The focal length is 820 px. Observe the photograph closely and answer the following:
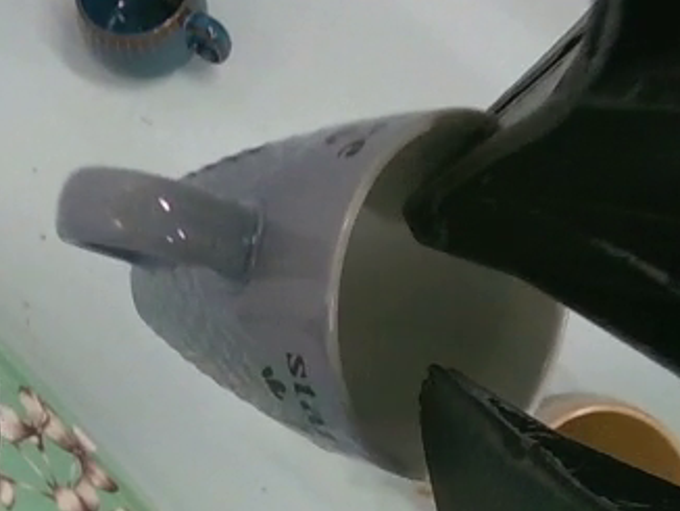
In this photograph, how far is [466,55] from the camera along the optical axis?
0.57m

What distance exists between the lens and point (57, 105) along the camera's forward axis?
544mm

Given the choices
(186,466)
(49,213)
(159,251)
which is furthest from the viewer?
(49,213)

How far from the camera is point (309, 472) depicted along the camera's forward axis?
0.49 m

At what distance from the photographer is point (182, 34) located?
1.680 ft

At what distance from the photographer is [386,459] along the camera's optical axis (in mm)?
154

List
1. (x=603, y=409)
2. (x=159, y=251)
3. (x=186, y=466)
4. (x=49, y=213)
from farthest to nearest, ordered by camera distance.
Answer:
(x=49, y=213) > (x=186, y=466) > (x=603, y=409) > (x=159, y=251)

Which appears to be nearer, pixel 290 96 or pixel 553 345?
pixel 553 345

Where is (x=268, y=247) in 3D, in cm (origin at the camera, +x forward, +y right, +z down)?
(14.6, -1.3, -0.1)

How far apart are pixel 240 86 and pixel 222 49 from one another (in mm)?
44

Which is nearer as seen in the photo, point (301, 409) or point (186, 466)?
point (301, 409)

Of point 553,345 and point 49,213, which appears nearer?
point 553,345

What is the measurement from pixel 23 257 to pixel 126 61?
0.476 ft

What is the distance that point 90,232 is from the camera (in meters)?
0.13

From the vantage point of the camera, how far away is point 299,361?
0.463ft

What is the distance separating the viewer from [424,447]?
150 mm

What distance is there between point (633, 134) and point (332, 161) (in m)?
0.05

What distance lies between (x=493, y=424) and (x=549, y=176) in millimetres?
47

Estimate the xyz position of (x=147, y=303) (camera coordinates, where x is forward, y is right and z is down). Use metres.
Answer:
(0.194, -0.047, 0.012)

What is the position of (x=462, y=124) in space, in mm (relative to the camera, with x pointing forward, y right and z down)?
(152, 21, -23)

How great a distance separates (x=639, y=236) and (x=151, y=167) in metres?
0.44

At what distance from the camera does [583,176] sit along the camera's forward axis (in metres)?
0.14

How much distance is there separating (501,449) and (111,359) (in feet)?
1.40
